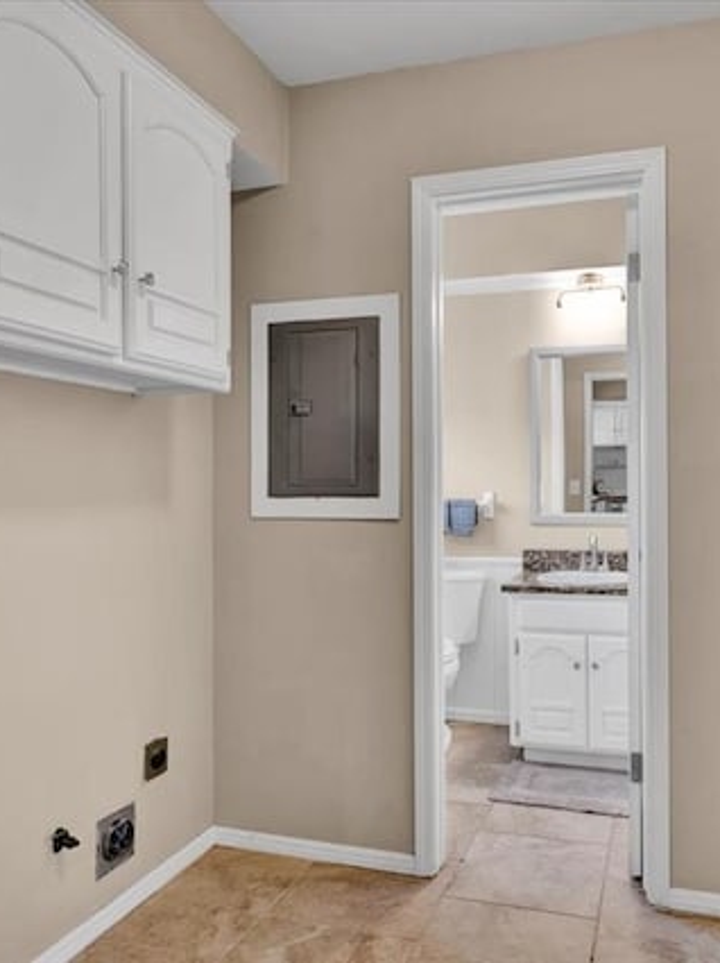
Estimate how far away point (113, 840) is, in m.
2.16
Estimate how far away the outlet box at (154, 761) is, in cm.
232.2
